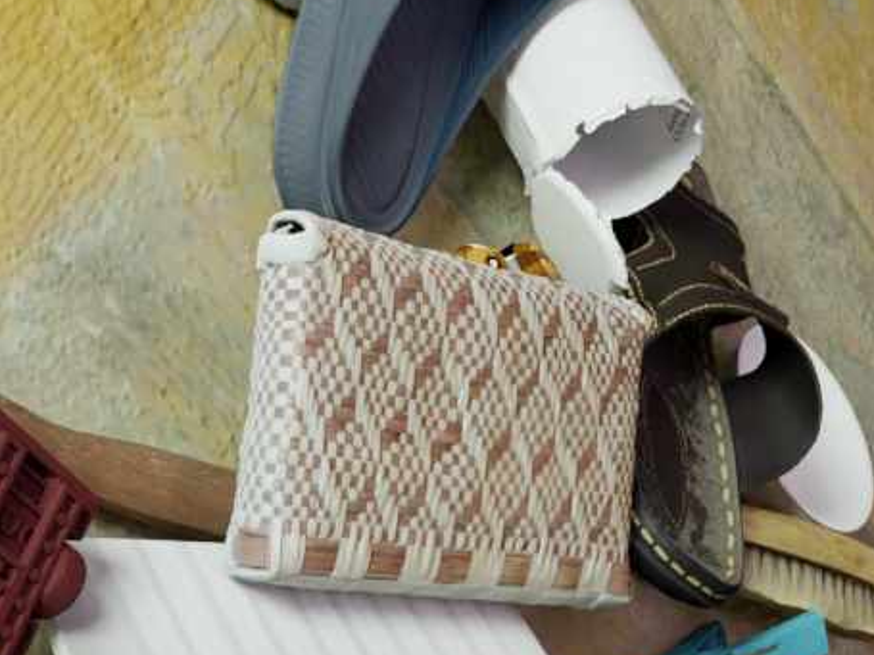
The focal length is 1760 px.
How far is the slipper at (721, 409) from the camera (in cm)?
78.0
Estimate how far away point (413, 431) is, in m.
0.611
